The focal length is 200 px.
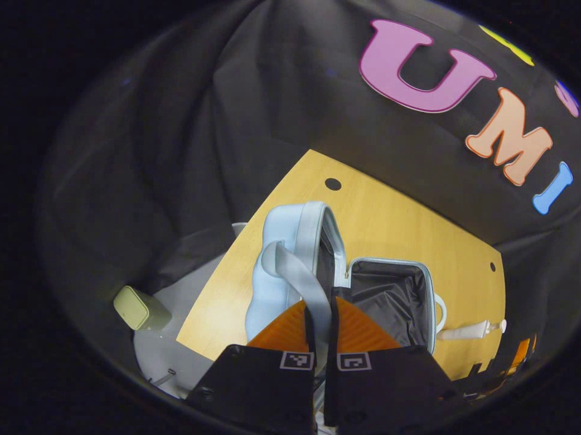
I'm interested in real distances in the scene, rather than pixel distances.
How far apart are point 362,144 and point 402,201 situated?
11.11 inches

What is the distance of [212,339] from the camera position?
0.941ft

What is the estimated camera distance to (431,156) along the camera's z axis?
0.442 m

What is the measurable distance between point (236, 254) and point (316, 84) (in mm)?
551

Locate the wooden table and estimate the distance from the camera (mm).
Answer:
(388,223), 545 mm

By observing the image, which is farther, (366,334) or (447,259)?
(447,259)

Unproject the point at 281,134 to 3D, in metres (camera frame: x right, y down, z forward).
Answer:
(-0.043, -0.338, 0.640)

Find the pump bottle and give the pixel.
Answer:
[472,330]

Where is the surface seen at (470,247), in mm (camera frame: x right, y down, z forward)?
(744, 143, 540)

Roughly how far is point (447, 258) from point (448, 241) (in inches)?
3.46

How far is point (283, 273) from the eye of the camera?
0.390 ft

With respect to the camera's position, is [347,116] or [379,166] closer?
[347,116]

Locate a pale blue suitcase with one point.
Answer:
[279,260]

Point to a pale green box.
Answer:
[140,308]

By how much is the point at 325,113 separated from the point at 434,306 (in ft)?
2.202

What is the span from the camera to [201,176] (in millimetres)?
739

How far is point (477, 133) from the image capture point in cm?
28.7

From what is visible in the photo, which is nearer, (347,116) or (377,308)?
(377,308)

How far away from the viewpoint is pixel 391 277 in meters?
0.403

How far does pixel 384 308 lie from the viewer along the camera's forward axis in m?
0.370

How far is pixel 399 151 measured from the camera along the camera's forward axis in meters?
0.491
